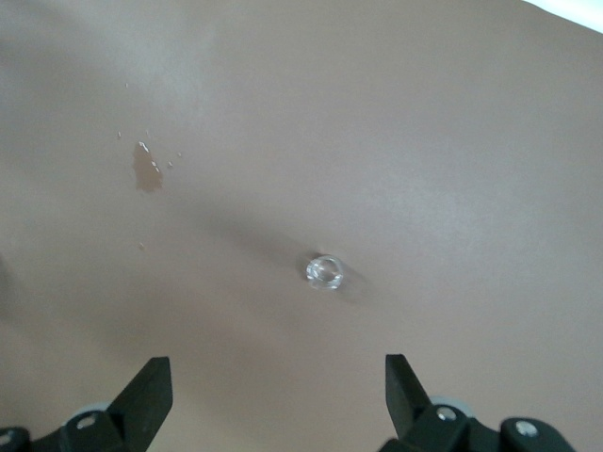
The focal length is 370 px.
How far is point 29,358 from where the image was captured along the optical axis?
0.700 metres

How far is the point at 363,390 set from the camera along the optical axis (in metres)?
0.590

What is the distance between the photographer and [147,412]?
12.5cm

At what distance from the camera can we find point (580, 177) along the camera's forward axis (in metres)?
0.522

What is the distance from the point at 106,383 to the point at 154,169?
1.337 ft

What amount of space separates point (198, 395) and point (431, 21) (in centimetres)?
72.5

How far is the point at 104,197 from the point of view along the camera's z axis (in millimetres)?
659

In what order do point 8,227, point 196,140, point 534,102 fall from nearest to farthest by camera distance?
point 534,102, point 196,140, point 8,227

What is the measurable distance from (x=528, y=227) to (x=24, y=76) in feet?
3.001

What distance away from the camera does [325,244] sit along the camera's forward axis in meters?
0.591

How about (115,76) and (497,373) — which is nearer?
(497,373)

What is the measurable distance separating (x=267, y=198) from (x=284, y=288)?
15.3cm

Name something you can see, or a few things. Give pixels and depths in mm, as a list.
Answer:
- cup (325, 271): 593 mm
- stain (147, 169): 642 mm

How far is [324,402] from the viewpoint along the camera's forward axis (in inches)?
23.72

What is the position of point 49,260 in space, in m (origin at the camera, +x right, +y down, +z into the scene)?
(-0.482, 0.062, 0.685)

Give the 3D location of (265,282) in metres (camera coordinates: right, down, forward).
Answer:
(-0.064, 0.091, 0.612)

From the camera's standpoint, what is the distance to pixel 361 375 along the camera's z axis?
0.590m
